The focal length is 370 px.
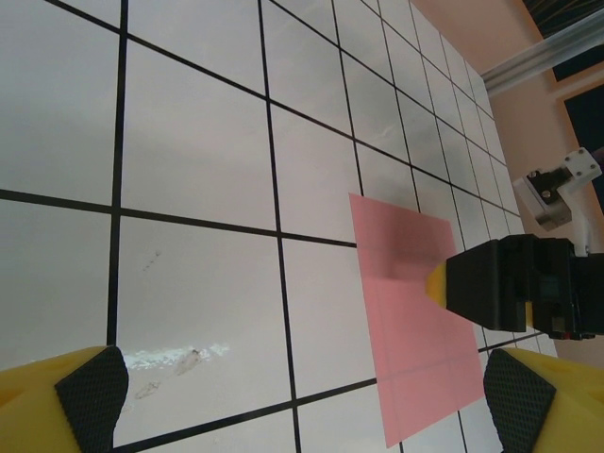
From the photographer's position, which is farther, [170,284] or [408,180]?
[408,180]

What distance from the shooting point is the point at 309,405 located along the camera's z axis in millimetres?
219

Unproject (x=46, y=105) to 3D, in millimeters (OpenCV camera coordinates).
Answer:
(-110, -54, 161)

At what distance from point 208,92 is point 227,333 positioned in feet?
0.470

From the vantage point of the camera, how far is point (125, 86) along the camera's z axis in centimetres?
19.0

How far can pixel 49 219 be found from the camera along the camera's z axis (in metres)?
0.150

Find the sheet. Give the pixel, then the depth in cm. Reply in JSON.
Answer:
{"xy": [415, 311], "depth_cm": 33.0}

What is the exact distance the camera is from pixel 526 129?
0.752m

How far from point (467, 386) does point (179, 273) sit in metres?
0.316

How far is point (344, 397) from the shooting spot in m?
0.240

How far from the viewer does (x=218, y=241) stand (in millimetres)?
205

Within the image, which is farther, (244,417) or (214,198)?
(214,198)

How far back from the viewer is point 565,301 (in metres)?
0.230

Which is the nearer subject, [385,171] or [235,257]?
[235,257]

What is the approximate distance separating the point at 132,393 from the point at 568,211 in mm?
301

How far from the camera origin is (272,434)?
7.71 inches

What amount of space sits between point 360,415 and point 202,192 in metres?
0.177

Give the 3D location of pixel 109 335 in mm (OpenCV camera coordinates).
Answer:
(-79, 44, 154)
